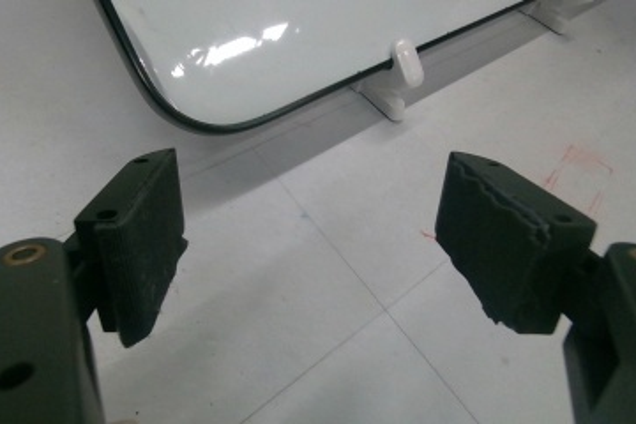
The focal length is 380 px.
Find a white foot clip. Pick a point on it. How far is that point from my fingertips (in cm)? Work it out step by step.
Where the fingertips would meet: at (304, 195), depth ≈ 10.8 cm
White foot clip: at (386, 85), depth ≈ 18.8 cm
Forward = object depth − fingertip depth = 18.8 − 10.8 = 8.0 cm
Right of the fingertips ≈ 4.3 cm
Down from the fingertips ≈ -5.7 cm
Straight-line distance = √(forward² + right² + down²) = √(8.0² + 4.3² + (-5.7)²) = 10.7 cm
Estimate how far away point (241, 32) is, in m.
0.141
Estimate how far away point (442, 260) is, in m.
0.161
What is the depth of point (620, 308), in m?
0.062
